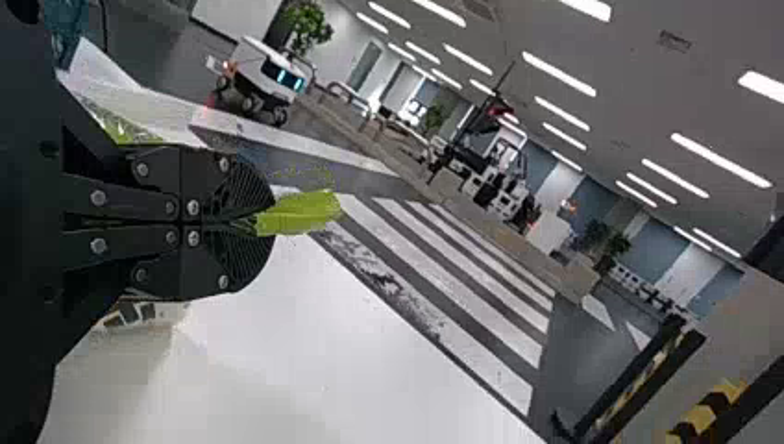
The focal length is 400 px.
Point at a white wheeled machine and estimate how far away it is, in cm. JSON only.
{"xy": [263, 74], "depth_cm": 434.9}
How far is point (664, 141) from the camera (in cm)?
584.8
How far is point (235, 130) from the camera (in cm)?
368.6
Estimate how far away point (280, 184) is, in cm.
310.7
